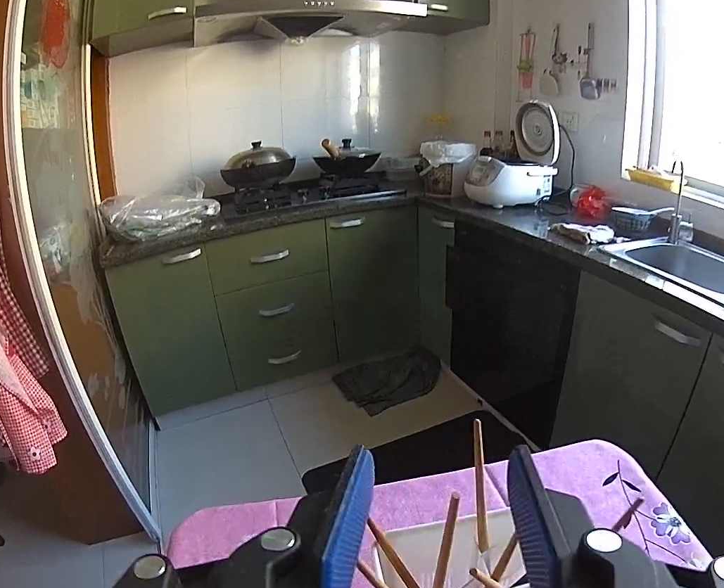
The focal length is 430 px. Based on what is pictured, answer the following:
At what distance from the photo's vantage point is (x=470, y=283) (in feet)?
4.84

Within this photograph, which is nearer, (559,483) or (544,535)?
(544,535)

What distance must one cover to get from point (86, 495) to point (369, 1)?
1974mm

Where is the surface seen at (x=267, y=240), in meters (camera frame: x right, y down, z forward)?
(-0.357, -0.205, 1.593)

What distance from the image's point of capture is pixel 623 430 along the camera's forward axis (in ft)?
3.06

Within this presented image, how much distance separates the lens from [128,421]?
4.388 ft

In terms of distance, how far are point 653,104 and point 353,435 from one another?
1.74 meters

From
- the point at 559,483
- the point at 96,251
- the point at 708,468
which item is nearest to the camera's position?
the point at 559,483

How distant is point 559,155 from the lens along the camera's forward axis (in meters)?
1.54

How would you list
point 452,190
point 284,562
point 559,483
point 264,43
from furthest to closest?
point 264,43, point 452,190, point 559,483, point 284,562

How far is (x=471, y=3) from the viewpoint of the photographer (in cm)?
165.9

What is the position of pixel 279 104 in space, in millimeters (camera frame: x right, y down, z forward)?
(-419, -909, 1918)

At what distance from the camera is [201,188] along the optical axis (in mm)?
1700

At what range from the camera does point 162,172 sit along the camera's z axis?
1.81m

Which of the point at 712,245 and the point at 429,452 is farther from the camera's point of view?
the point at 429,452

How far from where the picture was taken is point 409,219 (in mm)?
1770

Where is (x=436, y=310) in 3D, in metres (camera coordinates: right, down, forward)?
(0.312, 0.068, 1.803)

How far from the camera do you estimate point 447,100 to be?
2155mm

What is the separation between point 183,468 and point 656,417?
159.4 centimetres

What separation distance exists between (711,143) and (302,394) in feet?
6.37

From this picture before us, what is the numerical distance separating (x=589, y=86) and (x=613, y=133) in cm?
22.7

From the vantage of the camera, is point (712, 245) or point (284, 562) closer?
point (284, 562)

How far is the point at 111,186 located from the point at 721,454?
2342 millimetres
